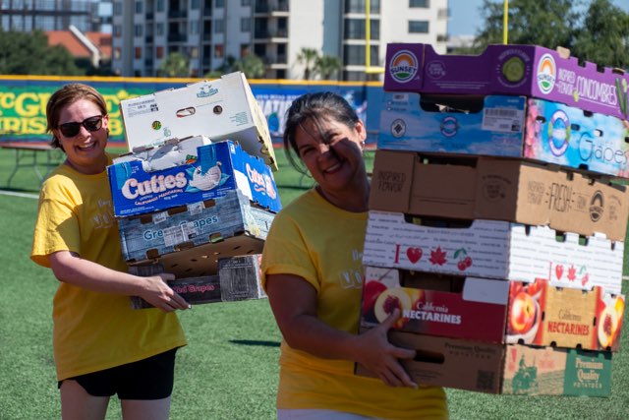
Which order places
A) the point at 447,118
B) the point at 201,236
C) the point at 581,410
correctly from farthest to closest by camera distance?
the point at 581,410 → the point at 201,236 → the point at 447,118

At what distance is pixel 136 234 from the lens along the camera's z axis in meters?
3.75

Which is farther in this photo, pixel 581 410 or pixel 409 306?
pixel 581 410

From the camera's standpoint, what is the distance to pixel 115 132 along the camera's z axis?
109 ft

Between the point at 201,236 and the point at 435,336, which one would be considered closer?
the point at 435,336

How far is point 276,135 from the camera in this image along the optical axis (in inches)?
1254

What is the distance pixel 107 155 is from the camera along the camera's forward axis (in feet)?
13.0

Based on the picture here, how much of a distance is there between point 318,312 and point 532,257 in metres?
0.61

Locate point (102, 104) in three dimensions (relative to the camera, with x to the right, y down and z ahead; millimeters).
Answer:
(-733, -364, 3904)

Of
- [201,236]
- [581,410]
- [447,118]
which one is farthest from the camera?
[581,410]

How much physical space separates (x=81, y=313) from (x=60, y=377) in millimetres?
226

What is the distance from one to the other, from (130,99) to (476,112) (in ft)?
4.66

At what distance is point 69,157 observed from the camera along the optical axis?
389 centimetres

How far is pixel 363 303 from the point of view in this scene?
2.95 meters

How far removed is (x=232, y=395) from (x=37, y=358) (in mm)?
1635

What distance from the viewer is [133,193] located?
374cm

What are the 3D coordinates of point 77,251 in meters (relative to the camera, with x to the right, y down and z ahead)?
(-0.79, 0.14, 3.73)

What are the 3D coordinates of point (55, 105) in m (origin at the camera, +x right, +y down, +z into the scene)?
(-0.88, -0.36, 3.85)

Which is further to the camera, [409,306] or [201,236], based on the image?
[201,236]

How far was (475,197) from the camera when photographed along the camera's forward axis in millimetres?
2848

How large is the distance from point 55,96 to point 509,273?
185cm

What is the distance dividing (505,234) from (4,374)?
16.9 ft

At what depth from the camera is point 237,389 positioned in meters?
6.93
